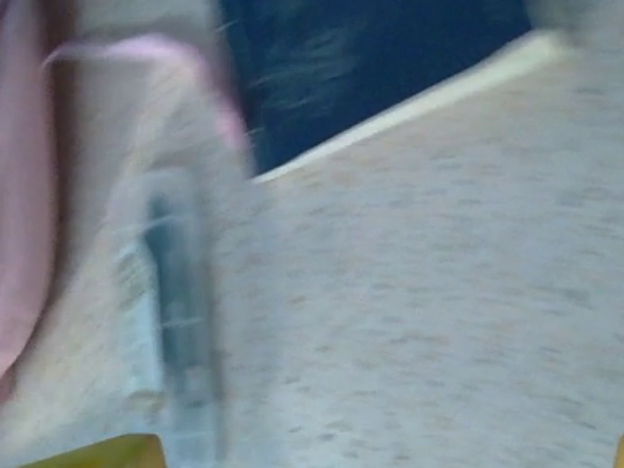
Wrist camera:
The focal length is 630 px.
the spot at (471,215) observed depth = 219 mm.
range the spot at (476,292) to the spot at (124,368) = 155 mm.
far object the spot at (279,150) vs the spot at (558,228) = The spot at (279,150).
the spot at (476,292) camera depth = 217 mm.
